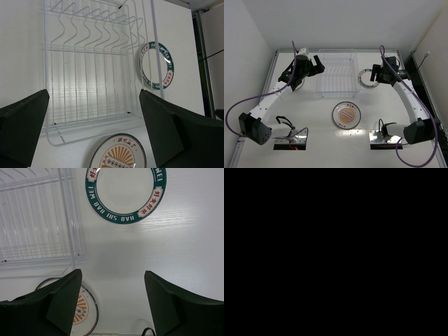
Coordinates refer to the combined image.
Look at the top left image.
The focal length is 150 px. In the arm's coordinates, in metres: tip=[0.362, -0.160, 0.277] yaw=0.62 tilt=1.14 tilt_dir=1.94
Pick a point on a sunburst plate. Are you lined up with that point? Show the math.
Sunburst plate: at (118, 154)
Going straight down, the gripper lands at: (45, 101)
Gap right in the image ~ 0.217 m
Gap up in the image ~ -0.152 m
Image right, in the arm's axes = (cos(yaw), sin(yaw)) = (cos(0.62), sin(0.62)) = (0.814, 0.581)
Image up, in the arm's axes = (-sin(yaw), cos(yaw)) = (-0.581, 0.814)
Move = gap right * image right + gap up * image up = 0.217 * (0.814, 0.581) + (-0.152) * (-0.581, 0.814) = (0.265, 0.002) m
Goal = tip + move = (0.362, -0.160) + (0.265, 0.002) = (0.627, -0.158) m
Distance to move = sqrt(0.265**2 + 0.002**2) = 0.265 m
Lined up (within 0.02 m)? 0.265 >= 0.02, so no
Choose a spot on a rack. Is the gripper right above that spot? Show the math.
Rack: at (46, 39)
Going straight down, the gripper lands at: (45, 101)
Gap right in the image ~ -0.009 m
Gap up in the image ~ 0.163 m
Image right, in the arm's axes = (cos(yaw), sin(yaw)) = (cos(0.62), sin(0.62)) = (0.814, 0.581)
Image up, in the arm's axes = (-sin(yaw), cos(yaw)) = (-0.581, 0.814)
Move = gap right * image right + gap up * image up = -0.009 * (0.814, 0.581) + 0.163 * (-0.581, 0.814) = (-0.102, 0.127) m
Goal = tip + move = (0.362, -0.160) + (-0.102, 0.127) = (0.260, -0.033) m
Distance to move = sqrt((-0.102)**2 + 0.127**2) = 0.163 m
Lined up (within 0.02 m)? 0.163 >= 0.02, so no
